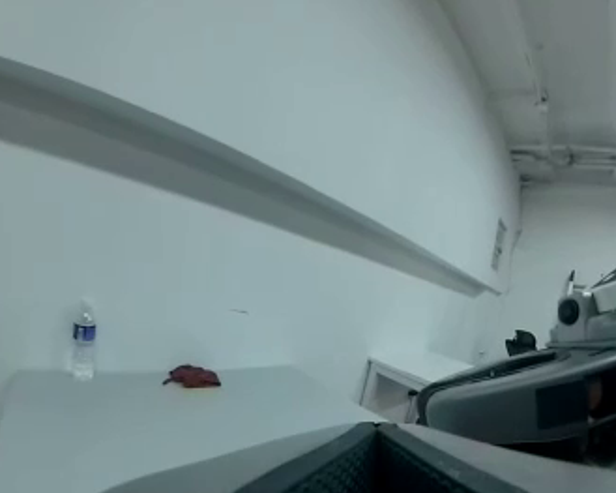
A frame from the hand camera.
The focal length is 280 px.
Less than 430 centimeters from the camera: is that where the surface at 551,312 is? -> Yes.
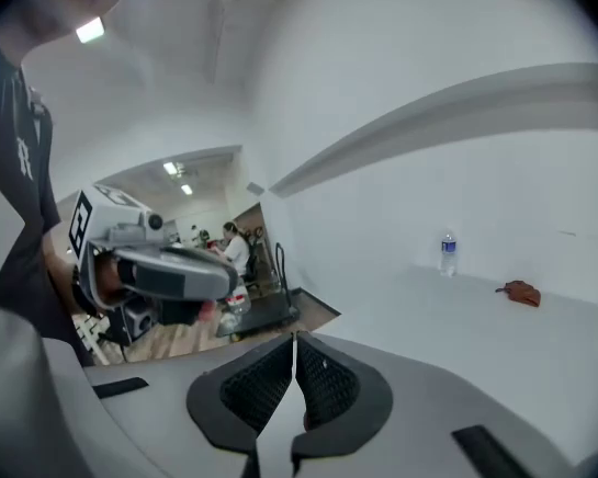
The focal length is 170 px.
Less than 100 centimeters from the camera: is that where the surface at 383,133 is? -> Yes.
